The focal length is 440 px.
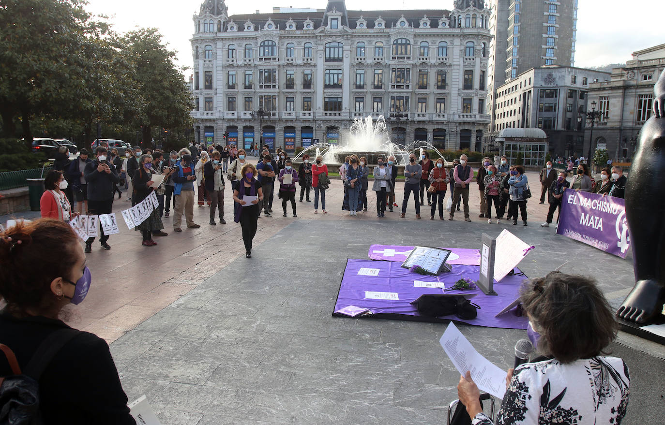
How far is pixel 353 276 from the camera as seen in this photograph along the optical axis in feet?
23.5

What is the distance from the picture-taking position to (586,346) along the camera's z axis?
1784 mm

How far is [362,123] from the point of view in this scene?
5794 cm

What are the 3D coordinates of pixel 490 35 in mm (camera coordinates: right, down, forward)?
(20952, -23551, 57875)

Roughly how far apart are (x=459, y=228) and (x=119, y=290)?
840cm

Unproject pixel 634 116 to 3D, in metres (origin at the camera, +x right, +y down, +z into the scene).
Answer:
(42.84, -13.60, 61.97)

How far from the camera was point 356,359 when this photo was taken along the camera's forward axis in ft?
14.5

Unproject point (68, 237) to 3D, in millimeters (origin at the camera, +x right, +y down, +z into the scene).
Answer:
(-1070, 102, 1769)

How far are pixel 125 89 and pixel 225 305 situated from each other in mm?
21234

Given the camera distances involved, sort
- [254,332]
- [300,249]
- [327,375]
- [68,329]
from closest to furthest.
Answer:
[68,329], [327,375], [254,332], [300,249]

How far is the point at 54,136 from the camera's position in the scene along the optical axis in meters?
37.7

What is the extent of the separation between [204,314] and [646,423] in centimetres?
460

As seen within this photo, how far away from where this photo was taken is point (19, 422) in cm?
138

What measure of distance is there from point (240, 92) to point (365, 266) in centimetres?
5939

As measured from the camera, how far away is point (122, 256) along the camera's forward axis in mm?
8367

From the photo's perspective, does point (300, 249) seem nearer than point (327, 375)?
No

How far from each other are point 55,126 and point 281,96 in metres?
36.6

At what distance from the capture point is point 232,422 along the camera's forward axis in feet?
11.1

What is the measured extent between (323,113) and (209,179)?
50702 mm

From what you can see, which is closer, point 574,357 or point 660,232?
point 574,357

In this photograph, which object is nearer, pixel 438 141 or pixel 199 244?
pixel 199 244

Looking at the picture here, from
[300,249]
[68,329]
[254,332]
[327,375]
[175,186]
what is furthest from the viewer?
[175,186]

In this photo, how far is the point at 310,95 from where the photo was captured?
203 feet
